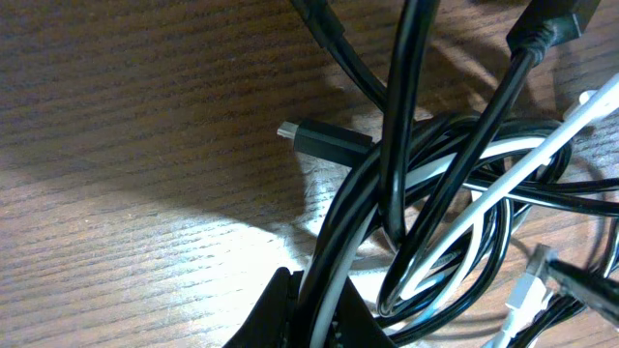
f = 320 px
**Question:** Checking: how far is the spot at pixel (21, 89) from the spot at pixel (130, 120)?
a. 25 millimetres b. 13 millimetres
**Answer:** a. 25 millimetres

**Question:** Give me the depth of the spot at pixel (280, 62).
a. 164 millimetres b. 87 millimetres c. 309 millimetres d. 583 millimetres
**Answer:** b. 87 millimetres

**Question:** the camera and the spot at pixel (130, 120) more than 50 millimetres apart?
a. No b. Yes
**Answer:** b. Yes

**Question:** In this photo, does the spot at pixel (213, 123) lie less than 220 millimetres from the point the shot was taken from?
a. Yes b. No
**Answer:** a. Yes

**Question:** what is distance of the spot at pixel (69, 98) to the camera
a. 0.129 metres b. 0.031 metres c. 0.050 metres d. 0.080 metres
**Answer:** d. 0.080 metres

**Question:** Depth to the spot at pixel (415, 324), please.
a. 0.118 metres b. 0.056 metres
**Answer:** a. 0.118 metres

